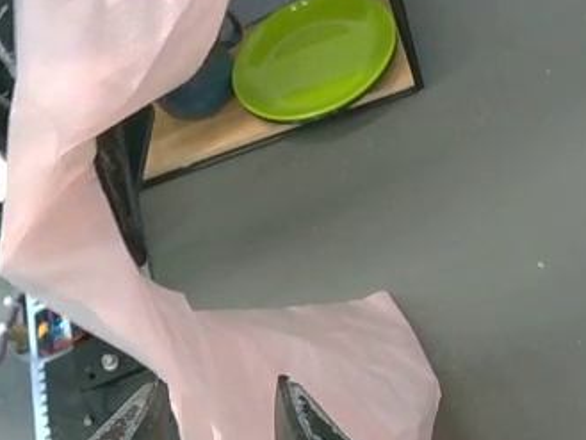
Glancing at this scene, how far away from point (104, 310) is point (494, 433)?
14.25 inches

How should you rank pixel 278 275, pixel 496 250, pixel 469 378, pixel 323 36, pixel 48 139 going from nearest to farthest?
pixel 48 139 → pixel 469 378 → pixel 496 250 → pixel 278 275 → pixel 323 36

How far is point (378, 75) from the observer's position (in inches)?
24.09

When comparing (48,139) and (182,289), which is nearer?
(48,139)

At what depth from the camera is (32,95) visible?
11.6 cm

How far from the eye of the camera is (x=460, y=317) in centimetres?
49.8

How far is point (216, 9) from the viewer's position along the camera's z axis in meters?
0.13

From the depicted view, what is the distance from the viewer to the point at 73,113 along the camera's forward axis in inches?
4.65

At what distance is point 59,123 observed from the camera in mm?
118

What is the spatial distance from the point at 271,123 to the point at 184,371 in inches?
19.58

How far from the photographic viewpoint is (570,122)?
22.21 inches

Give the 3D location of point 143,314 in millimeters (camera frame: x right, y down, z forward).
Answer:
(-34, 22, 157)

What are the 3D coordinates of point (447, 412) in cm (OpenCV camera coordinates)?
(10.3, 12.8, 46.2)

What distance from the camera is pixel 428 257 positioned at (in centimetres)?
53.4

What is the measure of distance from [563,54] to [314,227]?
0.25m

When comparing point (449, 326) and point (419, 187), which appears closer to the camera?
point (449, 326)

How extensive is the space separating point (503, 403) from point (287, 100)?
0.32m

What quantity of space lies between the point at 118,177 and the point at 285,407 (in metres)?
0.07

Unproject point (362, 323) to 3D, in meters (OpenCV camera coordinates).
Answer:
(0.050, 0.075, 0.503)

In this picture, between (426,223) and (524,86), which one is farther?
(524,86)

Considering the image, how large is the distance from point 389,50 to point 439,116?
0.07 metres

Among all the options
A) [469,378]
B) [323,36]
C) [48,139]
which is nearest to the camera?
[48,139]

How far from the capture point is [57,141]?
0.393 feet
